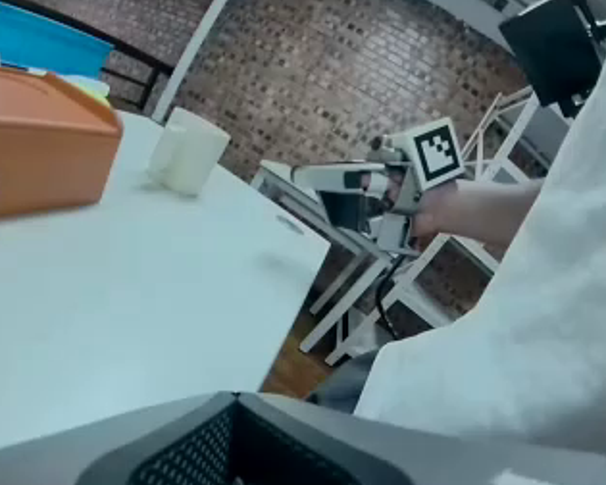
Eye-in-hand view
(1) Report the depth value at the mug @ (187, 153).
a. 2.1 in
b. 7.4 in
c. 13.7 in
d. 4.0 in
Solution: c.
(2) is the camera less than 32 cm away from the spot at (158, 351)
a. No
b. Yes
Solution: b.
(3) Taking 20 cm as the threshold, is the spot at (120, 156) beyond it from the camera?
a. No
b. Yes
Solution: b.
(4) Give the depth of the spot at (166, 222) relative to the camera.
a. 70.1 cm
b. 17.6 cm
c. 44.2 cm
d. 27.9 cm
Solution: d.
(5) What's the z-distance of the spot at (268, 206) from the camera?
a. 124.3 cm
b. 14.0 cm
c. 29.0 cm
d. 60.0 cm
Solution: d.
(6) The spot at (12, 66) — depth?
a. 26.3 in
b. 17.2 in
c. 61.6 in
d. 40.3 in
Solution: b.
